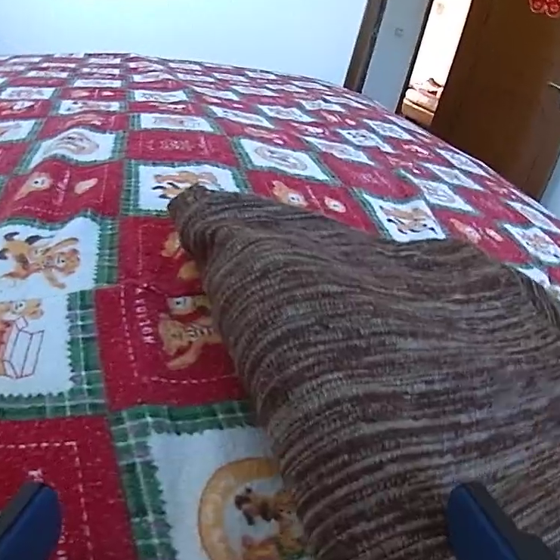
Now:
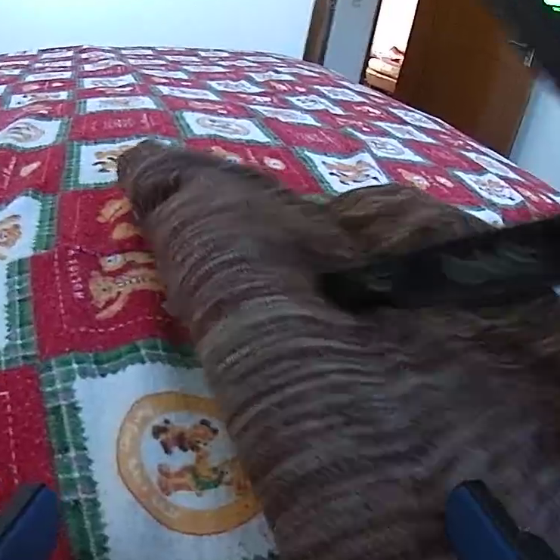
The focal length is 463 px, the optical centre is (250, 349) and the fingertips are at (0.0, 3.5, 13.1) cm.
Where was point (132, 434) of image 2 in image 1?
[215, 504]
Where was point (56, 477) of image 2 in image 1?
[134, 543]
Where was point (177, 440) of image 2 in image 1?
[260, 509]
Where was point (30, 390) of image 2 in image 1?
[101, 443]
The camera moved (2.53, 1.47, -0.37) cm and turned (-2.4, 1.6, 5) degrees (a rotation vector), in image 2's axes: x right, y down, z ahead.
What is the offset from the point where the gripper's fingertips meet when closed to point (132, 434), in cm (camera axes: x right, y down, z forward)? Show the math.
Match in image 1: (215, 504)
Lens distortion: small
Without the rotation = (215, 504) rotated by (2.4, -1.6, -5) degrees = (215, 486)
Shift in x = 215 − 132 = 83 px
Pixels from centre = 215 − 250 = -35 px
Depth = (focal length × move right − pixels from centre × move ahead) ÷ shift = (463 × 2.53 − (-35) × (-0.37)) ÷ 83 = (1171.39 − 12.95) ÷ 83 = 1158.44 ÷ 83 = 14.0 cm
Right of the camera = (x − centre x) × depth ÷ focal length = (132 − 250) × 14.0 ÷ 463 = -3.6 cm
Down from the camera = (y − centre y) × depth ÷ focal length = (434 − 349) × 14.0 ÷ 463 = 2.6 cm
From the fingertips = (right, down, depth) − fingertips = (-3.6, 2.6, 14.0) − (0.0, 3.5, 13.1) = (-3.6, -0.9, 0.9) cm
Would closing now pinch that exact spot? maybe
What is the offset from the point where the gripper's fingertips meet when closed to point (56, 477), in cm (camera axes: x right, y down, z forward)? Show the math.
Match in image 1: (134, 543)
Lens distortion: too large to triangulate
Depth ≈ 12.2 cm
Right of the camera ≈ -5.6 cm
Down from the camera ≈ 3.7 cm
From the fingertips = (right, down, depth) − fingertips = (-5.6, 3.7, 12.2) − (0.0, 3.5, 13.1) = (-5.6, 0.2, -0.9) cm
Would closing now pinch that exact spot? no
